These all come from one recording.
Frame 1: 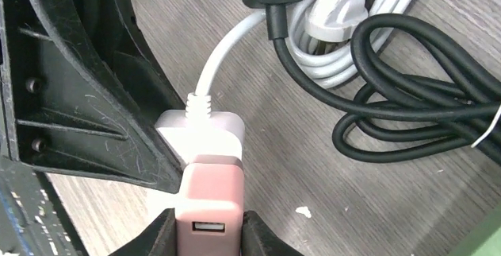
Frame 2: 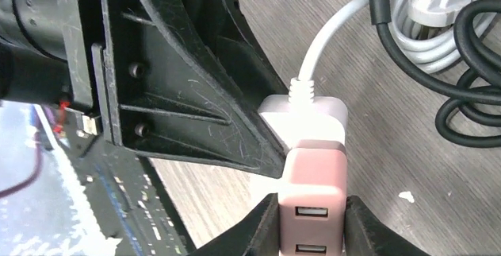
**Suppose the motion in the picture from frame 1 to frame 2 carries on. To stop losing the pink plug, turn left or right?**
right

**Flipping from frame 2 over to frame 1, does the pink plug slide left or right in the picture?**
left

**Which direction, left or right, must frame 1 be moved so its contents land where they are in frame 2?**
right

